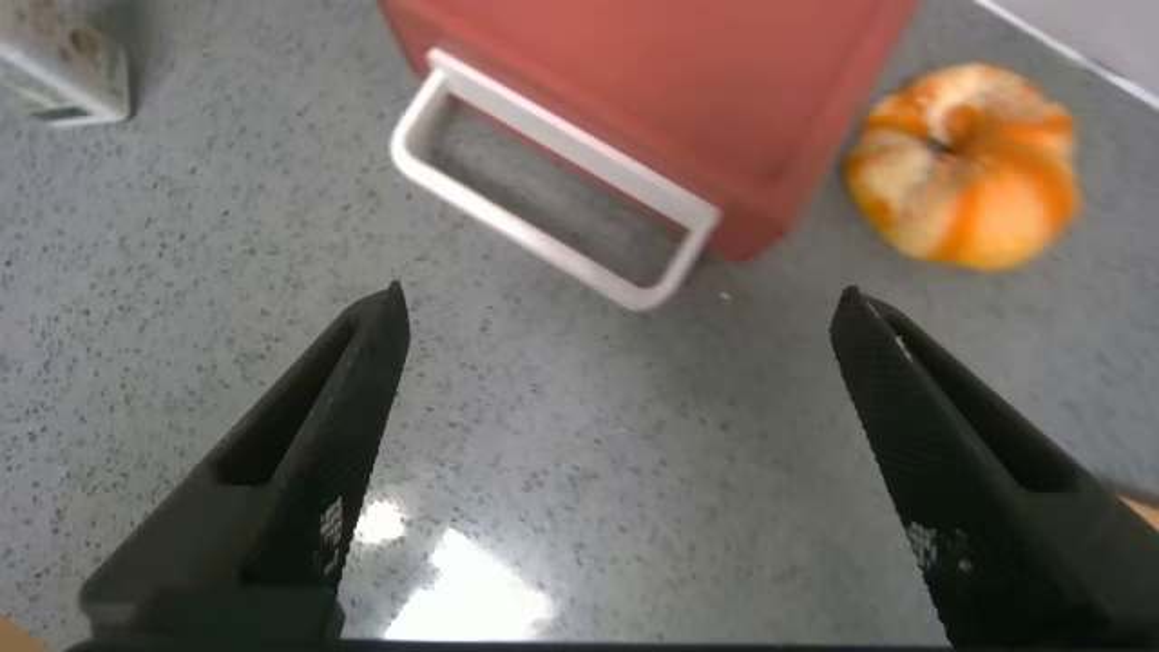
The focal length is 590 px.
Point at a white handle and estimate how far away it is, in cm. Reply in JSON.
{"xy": [457, 80], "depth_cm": 26.9}
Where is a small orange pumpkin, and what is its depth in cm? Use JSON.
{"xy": [960, 169], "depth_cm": 28.1}
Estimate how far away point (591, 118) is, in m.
0.241
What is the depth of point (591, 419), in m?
0.302
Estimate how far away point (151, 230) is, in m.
0.309
